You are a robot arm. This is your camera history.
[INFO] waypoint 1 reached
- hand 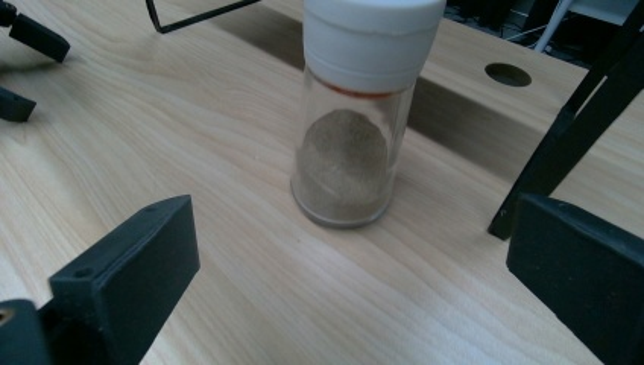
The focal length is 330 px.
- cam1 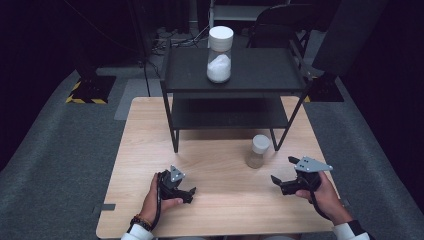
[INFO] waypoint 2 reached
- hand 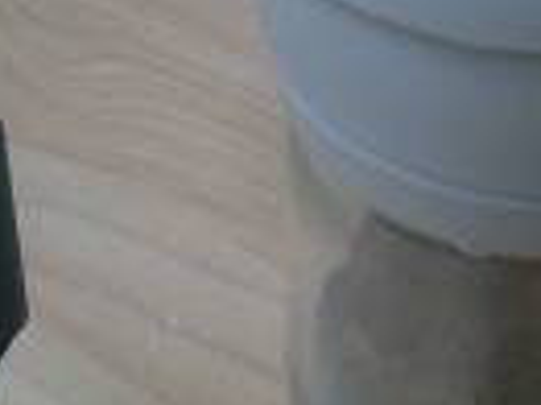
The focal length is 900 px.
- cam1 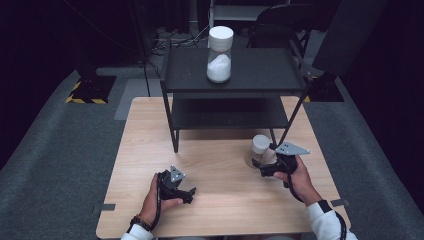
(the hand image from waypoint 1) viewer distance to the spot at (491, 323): 18.5 centimetres
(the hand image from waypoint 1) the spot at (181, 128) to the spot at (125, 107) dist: 5.8 centimetres
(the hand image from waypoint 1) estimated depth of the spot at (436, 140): 28.9 centimetres
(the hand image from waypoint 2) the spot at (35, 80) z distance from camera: 24.3 centimetres
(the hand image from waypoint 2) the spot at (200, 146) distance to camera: 22.2 centimetres
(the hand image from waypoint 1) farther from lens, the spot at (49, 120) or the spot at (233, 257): The spot at (49, 120)
